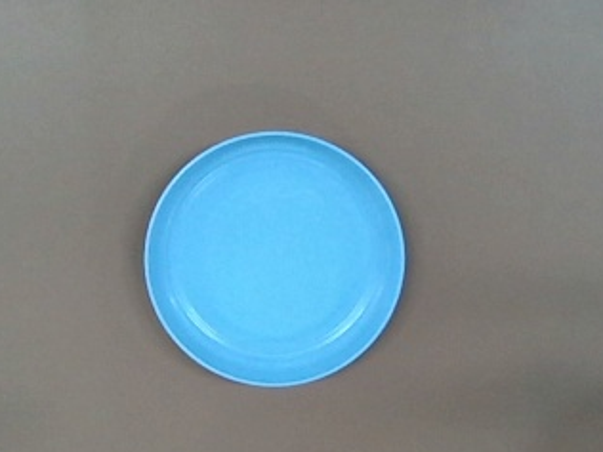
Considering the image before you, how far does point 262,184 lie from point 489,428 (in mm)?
281

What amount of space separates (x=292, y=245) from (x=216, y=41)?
0.539ft

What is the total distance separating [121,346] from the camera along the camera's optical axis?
59.1 cm

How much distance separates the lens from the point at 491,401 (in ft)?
2.017

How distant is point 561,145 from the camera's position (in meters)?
0.588

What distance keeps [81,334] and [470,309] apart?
317 mm

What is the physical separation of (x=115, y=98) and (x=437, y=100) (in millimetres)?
245

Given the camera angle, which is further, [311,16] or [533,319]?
[533,319]

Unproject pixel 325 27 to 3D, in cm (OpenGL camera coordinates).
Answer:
(1.7, 14.7, -56.6)

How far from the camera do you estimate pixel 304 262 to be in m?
0.584

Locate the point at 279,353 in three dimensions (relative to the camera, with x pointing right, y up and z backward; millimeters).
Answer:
(-18, -103, -589)

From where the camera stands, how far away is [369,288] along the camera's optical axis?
587 millimetres

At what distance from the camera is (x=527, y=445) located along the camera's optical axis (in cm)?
62.2

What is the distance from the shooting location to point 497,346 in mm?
609

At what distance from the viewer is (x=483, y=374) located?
2.006 ft

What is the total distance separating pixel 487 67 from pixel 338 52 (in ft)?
0.372

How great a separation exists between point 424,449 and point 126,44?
1.328ft

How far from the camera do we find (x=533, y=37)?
1.888 feet

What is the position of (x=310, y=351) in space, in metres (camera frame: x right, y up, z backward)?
(0.007, -0.102, -0.590)
